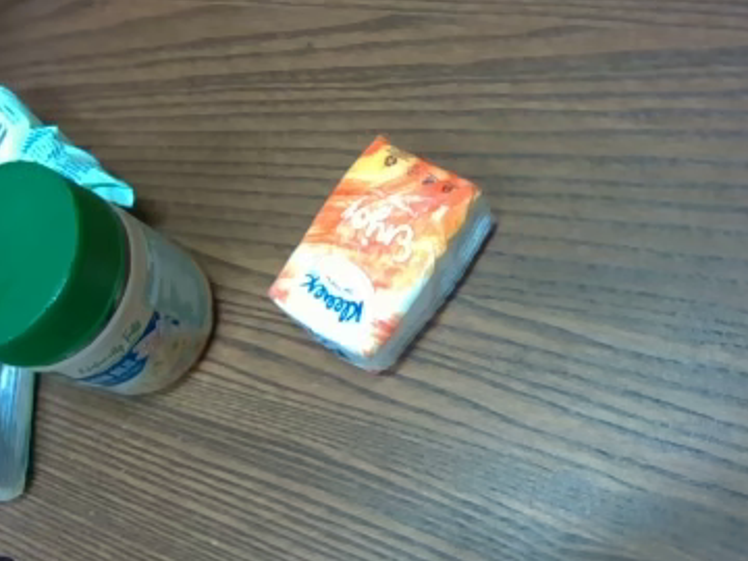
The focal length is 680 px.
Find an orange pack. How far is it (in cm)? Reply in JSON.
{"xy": [387, 248], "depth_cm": 23.8}
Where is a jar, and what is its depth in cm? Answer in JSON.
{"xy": [65, 291], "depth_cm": 20.8}
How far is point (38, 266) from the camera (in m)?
0.211
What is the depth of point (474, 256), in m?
0.259
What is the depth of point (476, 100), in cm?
27.5
